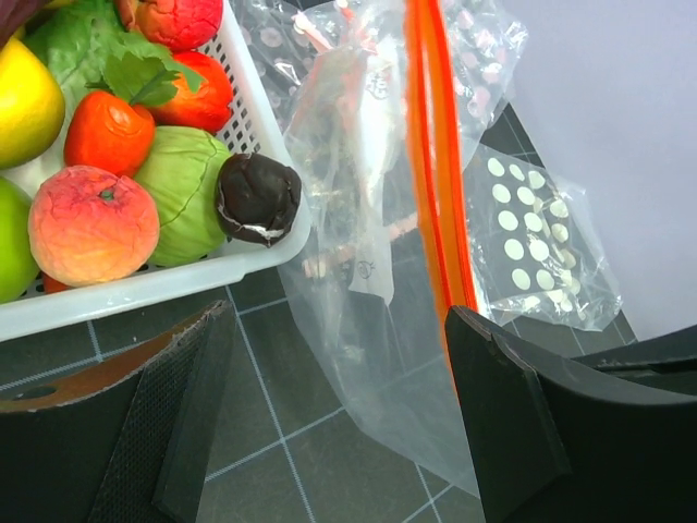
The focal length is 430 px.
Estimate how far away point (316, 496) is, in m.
0.335
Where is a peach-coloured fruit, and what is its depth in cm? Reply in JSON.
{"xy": [93, 223], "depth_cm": 20.8}
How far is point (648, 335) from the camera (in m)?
0.666
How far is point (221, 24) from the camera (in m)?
0.331
